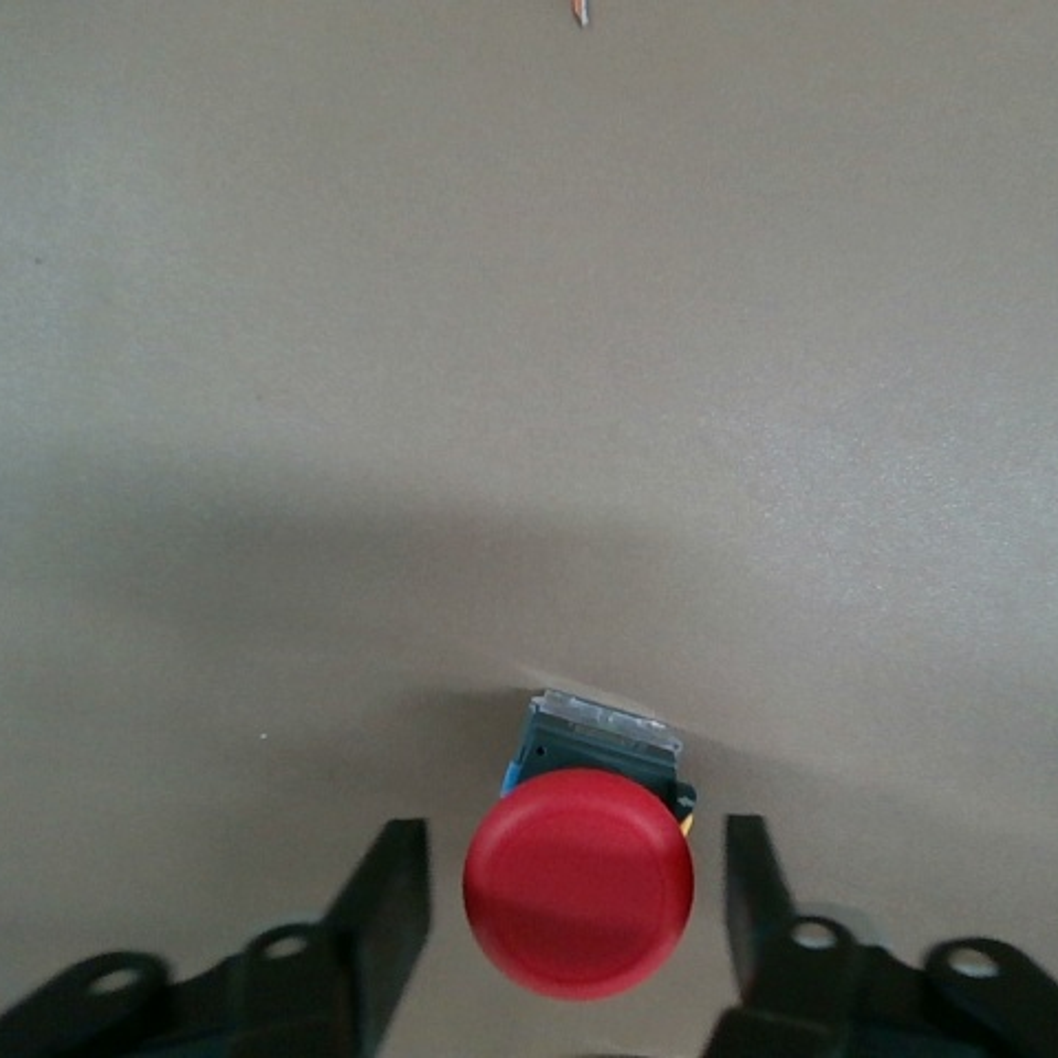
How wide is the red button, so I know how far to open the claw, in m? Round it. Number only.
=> 0.04
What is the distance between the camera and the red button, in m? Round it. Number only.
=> 0.14
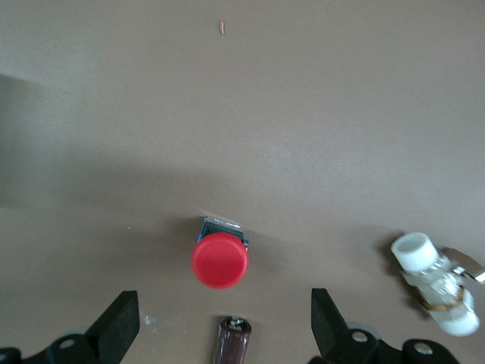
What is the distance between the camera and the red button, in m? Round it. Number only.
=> 0.20
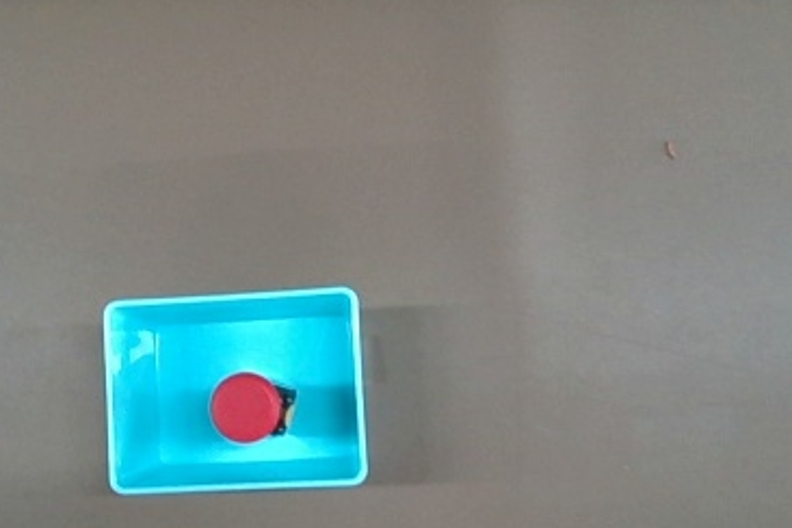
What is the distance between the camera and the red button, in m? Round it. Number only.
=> 0.45
